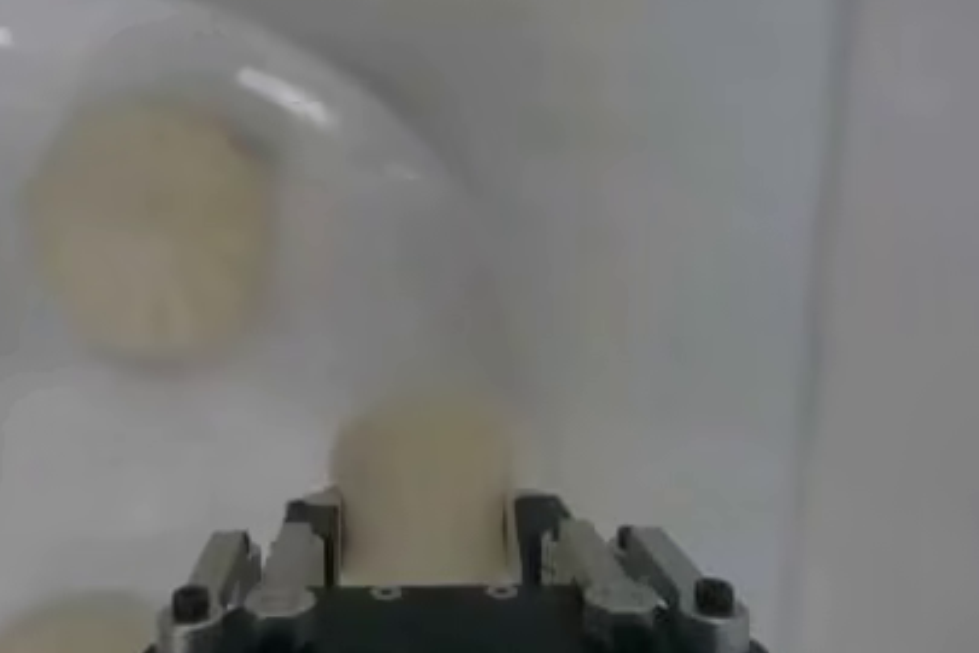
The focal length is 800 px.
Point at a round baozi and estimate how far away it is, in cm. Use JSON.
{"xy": [148, 192], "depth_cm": 26.9}
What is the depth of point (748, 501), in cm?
36.2
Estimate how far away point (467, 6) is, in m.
0.310
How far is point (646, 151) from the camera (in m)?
0.338
